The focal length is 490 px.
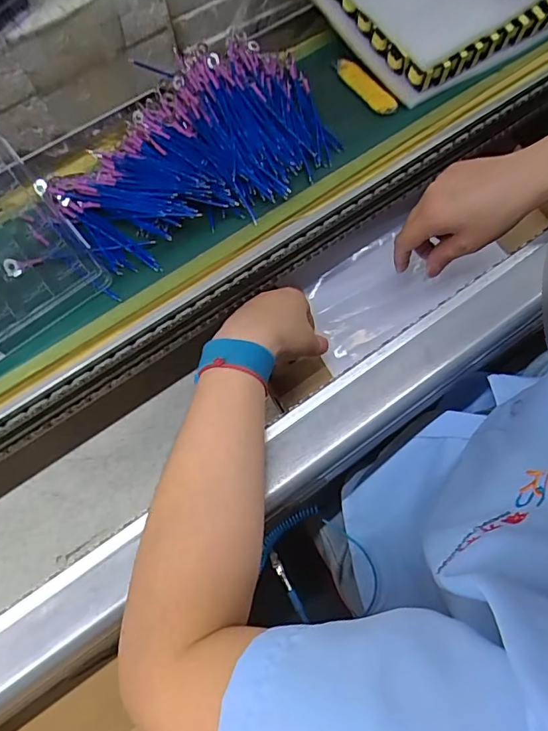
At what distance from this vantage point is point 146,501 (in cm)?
44.6

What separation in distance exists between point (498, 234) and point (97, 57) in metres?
0.433

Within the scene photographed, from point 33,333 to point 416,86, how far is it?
1.315ft

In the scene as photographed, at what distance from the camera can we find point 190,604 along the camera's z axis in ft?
0.812

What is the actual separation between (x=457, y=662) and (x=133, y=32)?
610mm

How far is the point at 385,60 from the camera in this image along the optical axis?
18.30 inches

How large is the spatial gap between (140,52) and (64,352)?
0.369 meters

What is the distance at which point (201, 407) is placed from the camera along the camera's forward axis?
1.010 ft

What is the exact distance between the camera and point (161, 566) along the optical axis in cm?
26.0

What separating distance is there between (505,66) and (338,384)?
0.362 m

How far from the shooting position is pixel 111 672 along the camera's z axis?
35.3 centimetres

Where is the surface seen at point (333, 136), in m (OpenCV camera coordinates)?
(0.055, -0.211, 0.452)

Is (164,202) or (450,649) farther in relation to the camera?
(164,202)

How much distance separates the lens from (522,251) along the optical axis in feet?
1.281

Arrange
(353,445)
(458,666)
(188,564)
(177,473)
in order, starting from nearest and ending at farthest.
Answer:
(458,666), (188,564), (177,473), (353,445)

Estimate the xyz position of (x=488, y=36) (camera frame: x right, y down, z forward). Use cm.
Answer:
(19.5, -29.9, 44.6)

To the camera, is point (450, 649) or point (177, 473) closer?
point (450, 649)

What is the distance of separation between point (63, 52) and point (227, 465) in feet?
1.481

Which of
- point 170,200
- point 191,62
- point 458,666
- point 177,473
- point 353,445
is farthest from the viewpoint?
point 191,62

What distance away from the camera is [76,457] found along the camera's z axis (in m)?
0.464

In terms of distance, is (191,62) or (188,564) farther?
(191,62)

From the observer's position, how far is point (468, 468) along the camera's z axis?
1.036 feet

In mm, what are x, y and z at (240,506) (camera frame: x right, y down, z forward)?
(-19, 81, 281)
